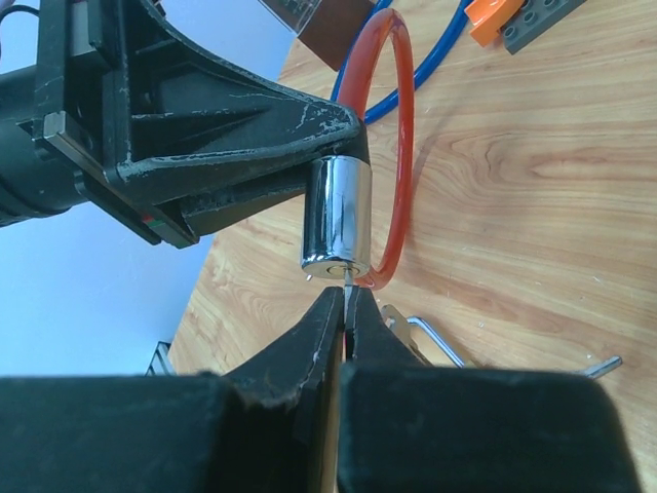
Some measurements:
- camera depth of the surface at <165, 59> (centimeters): 18
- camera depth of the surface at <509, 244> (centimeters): 27
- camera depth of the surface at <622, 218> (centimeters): 22
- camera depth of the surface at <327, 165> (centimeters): 16
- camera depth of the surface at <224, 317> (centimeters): 61
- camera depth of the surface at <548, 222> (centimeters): 26
